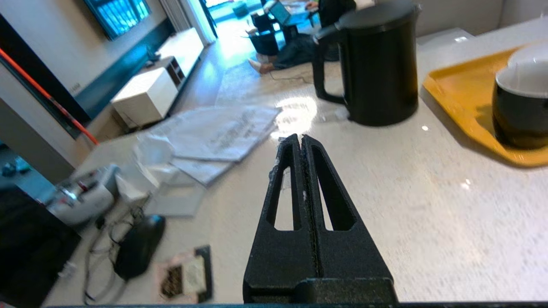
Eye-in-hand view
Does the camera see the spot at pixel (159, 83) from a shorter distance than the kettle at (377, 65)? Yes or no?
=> no
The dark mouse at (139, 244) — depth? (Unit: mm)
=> 457 millimeters
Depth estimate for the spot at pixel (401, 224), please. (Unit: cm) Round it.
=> 38 centimeters
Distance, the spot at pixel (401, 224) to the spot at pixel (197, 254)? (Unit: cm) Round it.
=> 31 centimeters
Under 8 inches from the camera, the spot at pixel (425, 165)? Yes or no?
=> no
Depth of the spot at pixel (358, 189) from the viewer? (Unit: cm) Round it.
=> 44 centimeters
